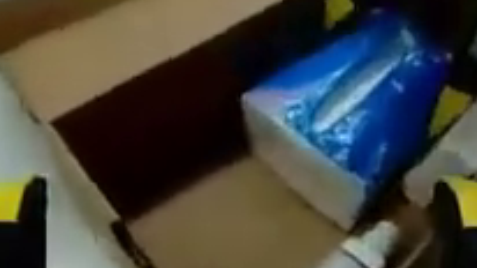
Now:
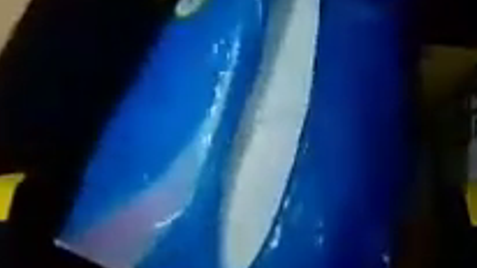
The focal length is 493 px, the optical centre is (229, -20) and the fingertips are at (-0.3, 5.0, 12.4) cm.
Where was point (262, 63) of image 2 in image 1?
[367, 75]
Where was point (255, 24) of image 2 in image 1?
[368, 53]
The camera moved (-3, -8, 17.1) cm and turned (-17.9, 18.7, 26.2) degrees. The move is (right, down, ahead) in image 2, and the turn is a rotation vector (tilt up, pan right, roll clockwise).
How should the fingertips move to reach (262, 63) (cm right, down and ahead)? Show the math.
In image 1: (367, 75)
Lens distortion: small
Corrected for the turn = (367, 75) rotated by (17.9, -18.7, -26.2) degrees = (199, -109)
Disparity in y = -109 - 63 = -172 px
Pixels from centre = -109 - (-20) = -89 px
Depth = (focal length × move down - pixels from centre × move ahead) / disparity = (493 × (-8) - (-89) × 17.1) / (-172) = (-3944 - (-1521.9)) / (-172) = -2422.1 / (-172) = 14.1 cm
Right of the camera = (x - centre x) × depth / focal length = (262 - 229) × 14.1 / 493 = 0.9 cm
Down from the camera = (y - centre y) × depth / focal length = (63 - (-20)) × 14.1 / 493 = 2.4 cm
Offset = (right, down, depth) - fingertips = (0.9, 2.4, 14.1) - (-0.3, 5.0, 12.4) = (1.2, -2.6, 1.7) cm
Between the fingers? no
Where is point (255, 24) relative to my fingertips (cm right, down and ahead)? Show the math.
In image 1: (368, 53)
Lens distortion: small
Corrected for the turn = (368, 53) rotated by (17.9, -18.7, -26.2) degrees = (191, -130)
Disparity in y = -130 - 24 = -154 px
Pixels from centre = -130 - (-20) = -110 px
Depth = (focal length × move down - pixels from centre × move ahead) / disparity = (493 × (-8) - (-110) × 17.1) / (-154) = (-3944 - (-1881)) / (-154) = -2063 / (-154) = 13.4 cm
Right of the camera = (x - centre x) × depth / focal length = (255 - 229) × 13.4 / 493 = 0.7 cm
Down from the camera = (y - centre y) × depth / focal length = (24 - (-20)) × 13.4 / 493 = 1.2 cm
Offset = (right, down, depth) - fingertips = (0.7, 1.2, 13.4) - (-0.3, 5.0, 12.4) = (1.0, -3.8, 1.0) cm
Between the fingers? no
